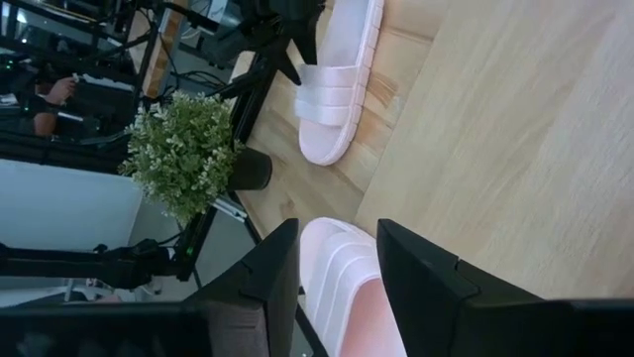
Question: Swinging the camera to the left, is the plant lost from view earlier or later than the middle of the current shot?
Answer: later

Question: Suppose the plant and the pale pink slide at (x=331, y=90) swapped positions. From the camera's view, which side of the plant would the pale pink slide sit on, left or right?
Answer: left

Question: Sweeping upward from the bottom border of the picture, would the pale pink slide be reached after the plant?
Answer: yes

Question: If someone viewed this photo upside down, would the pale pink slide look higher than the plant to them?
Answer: no

